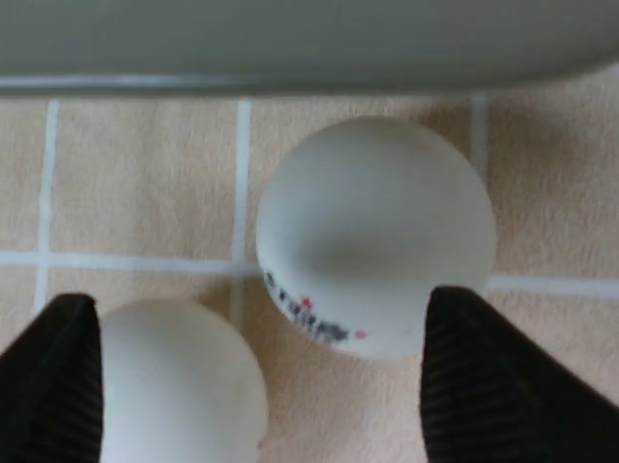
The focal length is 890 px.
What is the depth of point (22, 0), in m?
0.101
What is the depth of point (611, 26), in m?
0.078
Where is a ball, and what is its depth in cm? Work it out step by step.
Position in the image: (377, 225)
Edges: (289, 319), (456, 149)
Size in the image = sqrt((456 - 289)^2 + (319 - 149)^2) = 238 px
Real size: about 3.8 cm
Depth = focal length * real size / size in the image = 890 * 3.8 / 238 = 14.2 cm
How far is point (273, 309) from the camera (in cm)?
17.8
